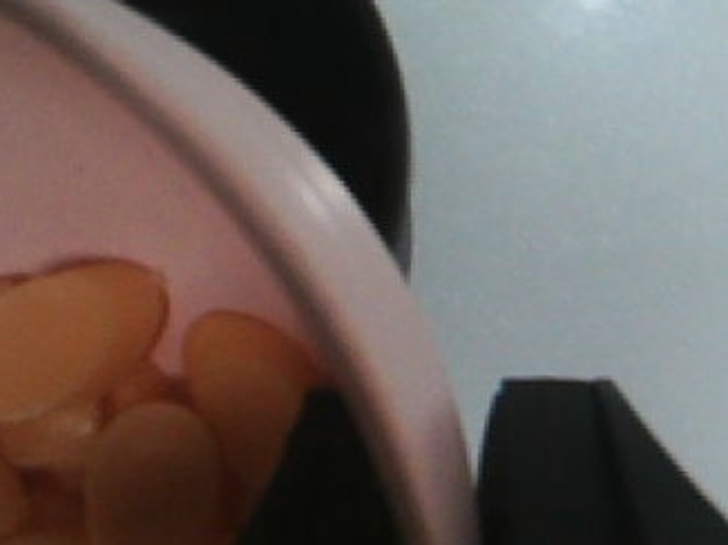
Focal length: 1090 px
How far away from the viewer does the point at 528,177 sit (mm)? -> The point at 528,177 sits about 323 millimeters away.
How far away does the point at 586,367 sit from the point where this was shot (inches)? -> I'd say 12.2 inches.
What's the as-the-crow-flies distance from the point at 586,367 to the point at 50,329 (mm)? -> Estimated: 193 millimeters.
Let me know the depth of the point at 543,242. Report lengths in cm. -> It's roughly 31.8 centimeters from the lens.
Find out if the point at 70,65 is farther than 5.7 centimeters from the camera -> yes
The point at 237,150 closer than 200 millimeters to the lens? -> yes
